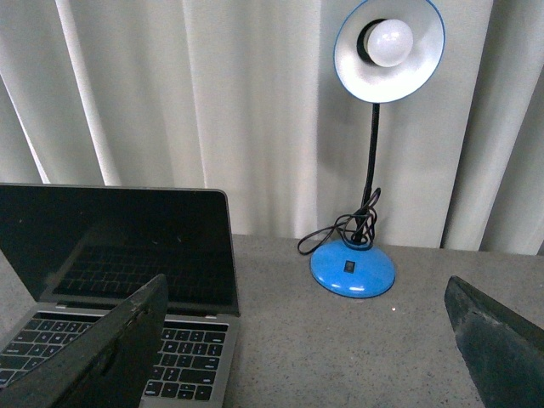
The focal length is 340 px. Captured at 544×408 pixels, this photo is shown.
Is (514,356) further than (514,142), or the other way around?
(514,142)

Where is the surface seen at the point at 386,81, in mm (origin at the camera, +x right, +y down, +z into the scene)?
(135, -151, 399)

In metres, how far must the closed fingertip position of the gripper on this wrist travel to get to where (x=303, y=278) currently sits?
0.470

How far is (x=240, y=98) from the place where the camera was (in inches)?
21.17

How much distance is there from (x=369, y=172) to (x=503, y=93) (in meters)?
0.218

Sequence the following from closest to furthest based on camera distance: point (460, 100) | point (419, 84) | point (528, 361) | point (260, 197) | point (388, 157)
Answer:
point (528, 361)
point (419, 84)
point (460, 100)
point (388, 157)
point (260, 197)

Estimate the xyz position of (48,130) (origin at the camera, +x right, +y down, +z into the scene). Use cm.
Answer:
(-40.3, -14.0, 60.4)

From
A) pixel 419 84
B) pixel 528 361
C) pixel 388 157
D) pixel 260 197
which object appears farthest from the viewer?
pixel 260 197

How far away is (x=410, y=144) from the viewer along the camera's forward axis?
0.538 m

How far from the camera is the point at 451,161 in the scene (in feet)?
1.763

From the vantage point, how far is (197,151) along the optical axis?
622 mm

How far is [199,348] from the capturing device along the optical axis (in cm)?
42.7

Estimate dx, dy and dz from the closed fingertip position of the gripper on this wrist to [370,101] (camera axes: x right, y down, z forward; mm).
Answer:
(109, -150, 302)

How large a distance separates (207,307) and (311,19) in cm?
42.1

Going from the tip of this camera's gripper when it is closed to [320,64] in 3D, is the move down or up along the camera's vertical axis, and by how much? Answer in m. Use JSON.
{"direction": "up", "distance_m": 0.231}

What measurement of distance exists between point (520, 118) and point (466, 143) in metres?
0.077

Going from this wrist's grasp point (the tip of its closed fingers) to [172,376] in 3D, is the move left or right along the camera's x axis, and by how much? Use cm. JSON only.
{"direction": "left", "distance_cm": 12.5}

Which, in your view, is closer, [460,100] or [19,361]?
[19,361]

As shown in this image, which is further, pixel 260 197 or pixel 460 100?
pixel 260 197

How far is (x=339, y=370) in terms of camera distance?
0.411 metres

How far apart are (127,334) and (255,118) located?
516mm

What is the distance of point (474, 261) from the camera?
0.596 meters

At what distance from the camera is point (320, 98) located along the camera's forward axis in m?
0.513

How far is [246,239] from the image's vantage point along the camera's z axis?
66.0 centimetres

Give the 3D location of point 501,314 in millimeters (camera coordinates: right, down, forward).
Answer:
(54, 25, 79)

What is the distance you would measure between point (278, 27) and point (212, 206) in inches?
11.77

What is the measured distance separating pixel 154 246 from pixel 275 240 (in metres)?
0.293
